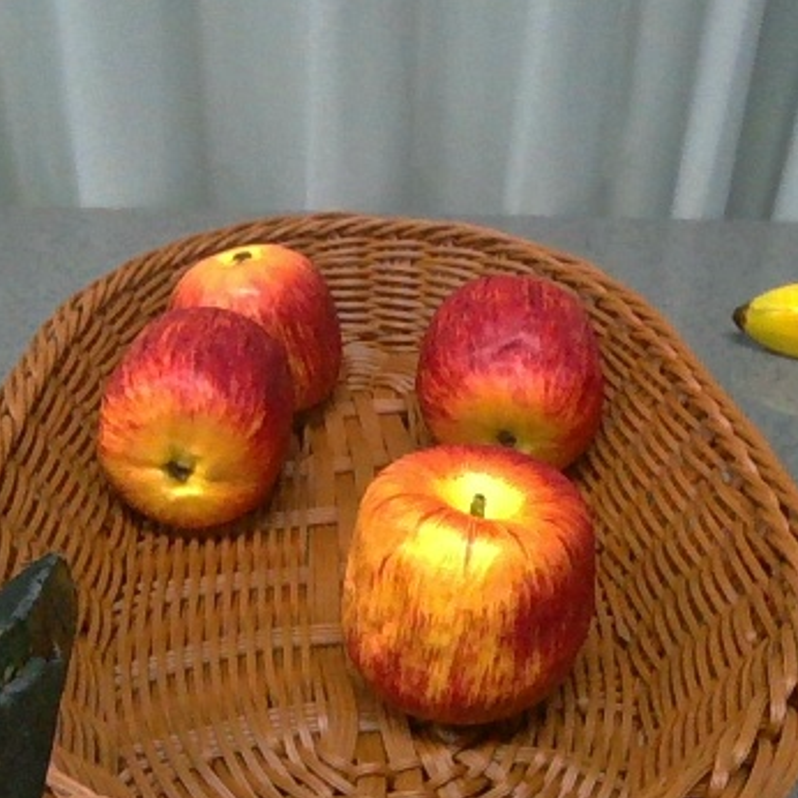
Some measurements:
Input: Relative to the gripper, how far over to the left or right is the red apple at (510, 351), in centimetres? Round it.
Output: About 4cm right, I think.
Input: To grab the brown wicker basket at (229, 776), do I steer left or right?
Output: The brown wicker basket at (229, 776)? left.
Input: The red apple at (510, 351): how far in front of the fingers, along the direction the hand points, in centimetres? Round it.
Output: 20cm more.
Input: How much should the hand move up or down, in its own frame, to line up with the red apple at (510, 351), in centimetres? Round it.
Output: Go 8cm down.
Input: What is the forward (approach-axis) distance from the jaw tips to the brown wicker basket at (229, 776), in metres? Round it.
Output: Roughly 0.08m ahead of the tips.
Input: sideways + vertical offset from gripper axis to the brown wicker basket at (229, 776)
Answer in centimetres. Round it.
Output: Move 4cm left and 14cm down.
